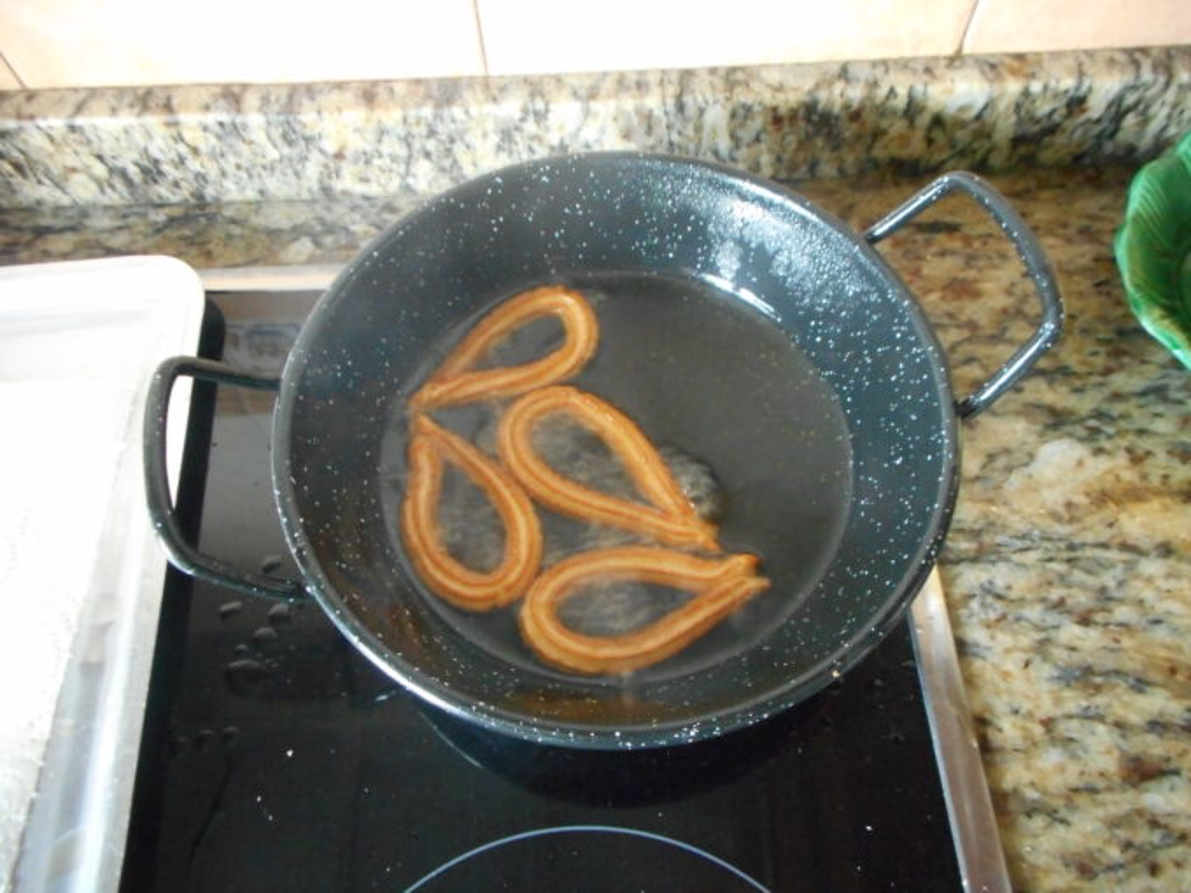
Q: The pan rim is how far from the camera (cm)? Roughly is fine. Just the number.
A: 43
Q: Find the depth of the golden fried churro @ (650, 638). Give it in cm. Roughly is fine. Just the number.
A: 52
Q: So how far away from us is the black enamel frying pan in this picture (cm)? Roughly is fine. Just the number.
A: 61
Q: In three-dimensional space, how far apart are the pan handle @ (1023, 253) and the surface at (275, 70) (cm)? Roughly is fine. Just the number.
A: 38
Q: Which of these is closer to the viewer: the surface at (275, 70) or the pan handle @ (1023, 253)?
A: pan handle @ (1023, 253)
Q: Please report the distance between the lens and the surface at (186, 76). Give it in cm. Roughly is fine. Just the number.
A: 63
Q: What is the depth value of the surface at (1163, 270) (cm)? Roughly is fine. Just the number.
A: 57
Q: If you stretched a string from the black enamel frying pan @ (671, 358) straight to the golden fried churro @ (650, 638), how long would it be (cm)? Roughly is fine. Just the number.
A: 16
